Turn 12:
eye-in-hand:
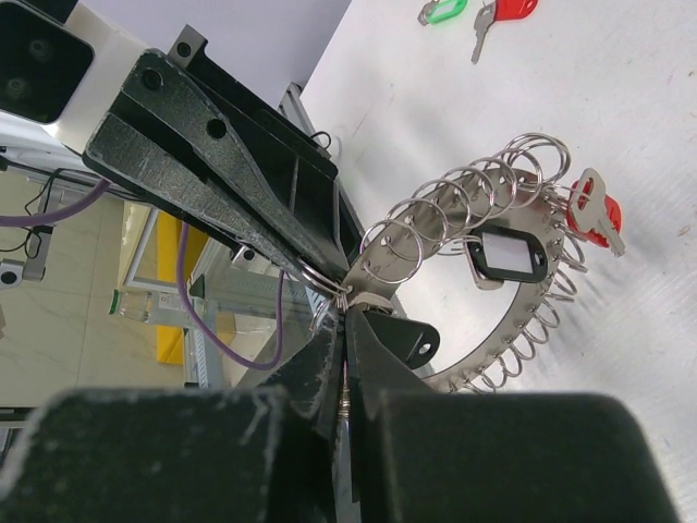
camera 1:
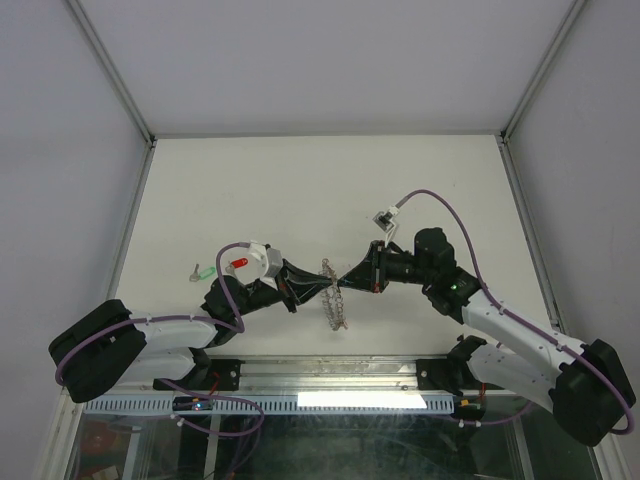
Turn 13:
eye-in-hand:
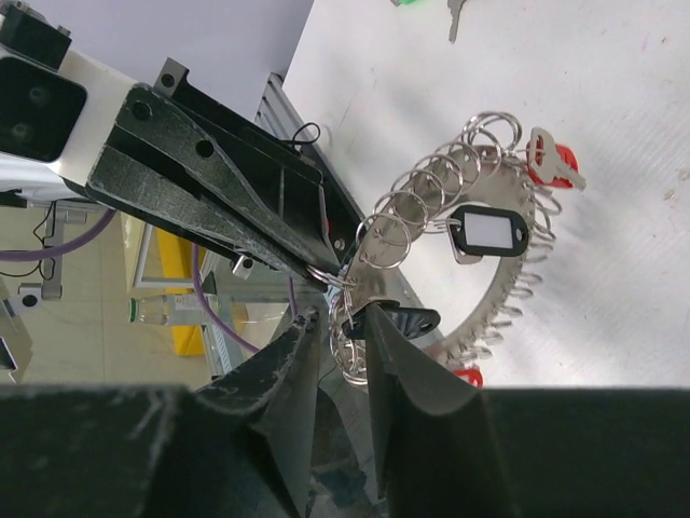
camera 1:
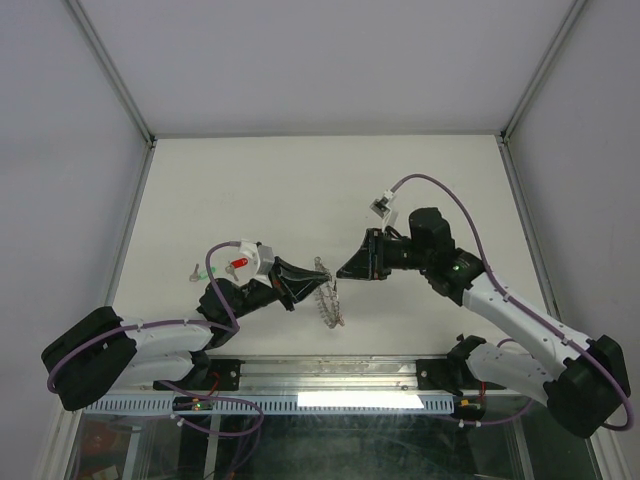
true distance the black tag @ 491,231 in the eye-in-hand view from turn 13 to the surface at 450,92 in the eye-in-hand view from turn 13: 0.240 m.
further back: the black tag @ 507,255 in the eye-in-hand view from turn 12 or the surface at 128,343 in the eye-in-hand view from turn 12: The surface at 128,343 in the eye-in-hand view from turn 12.
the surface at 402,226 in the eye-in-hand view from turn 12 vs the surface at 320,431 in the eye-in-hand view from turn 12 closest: The surface at 320,431 in the eye-in-hand view from turn 12.
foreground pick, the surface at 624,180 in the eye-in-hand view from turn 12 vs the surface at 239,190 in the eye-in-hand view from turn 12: The surface at 239,190 in the eye-in-hand view from turn 12.
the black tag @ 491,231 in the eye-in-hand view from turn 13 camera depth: 0.187 m.
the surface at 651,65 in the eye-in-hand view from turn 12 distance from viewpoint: 0.254 m.
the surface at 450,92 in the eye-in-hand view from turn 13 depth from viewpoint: 0.380 m.
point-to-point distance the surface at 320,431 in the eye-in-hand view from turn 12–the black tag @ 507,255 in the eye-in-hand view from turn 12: 0.151 m.
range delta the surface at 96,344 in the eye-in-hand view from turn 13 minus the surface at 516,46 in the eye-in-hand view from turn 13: 2.142 m.
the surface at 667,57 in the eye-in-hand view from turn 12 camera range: 0.248 m.
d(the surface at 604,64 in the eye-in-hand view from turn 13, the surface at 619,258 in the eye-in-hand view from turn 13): 0.127 m.
